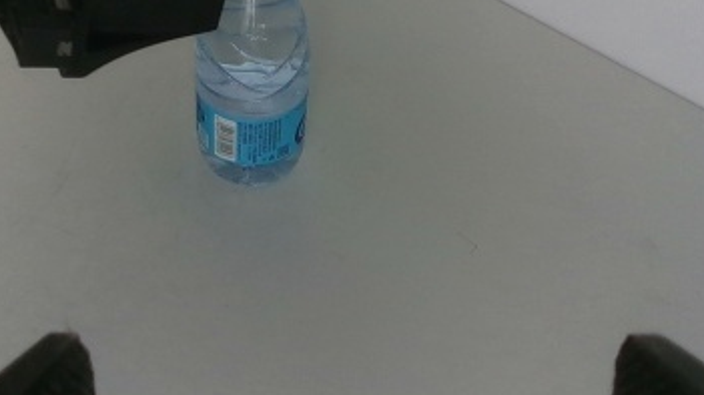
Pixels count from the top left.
[request] Estimate the camera's range to point 574,389. Tell me briefly.
[reply] Somewhere near 482 millimeters.
[request] Estimate depth: point 291,283. Tell me briefly.
[reply] It's 506 millimeters away.
[request] Point 632,291 is it farther from camera than point 408,23? Yes or no?
[reply] no
[request] Which is closer: point 335,73, point 105,15? Tell me briefly.
[reply] point 105,15
[request] For the log: distance between point 335,73 and point 85,125? Tell me briefly.
[reply] Roughly 171 millimeters.
[request] camera to point 85,125 distance pls
Tell me briefly.
[reply] Maybe 568 millimeters.
[request] Estimate the true distance between point 105,15 and point 574,389. Tell me briefly.
[reply] Looks like 301 millimeters.
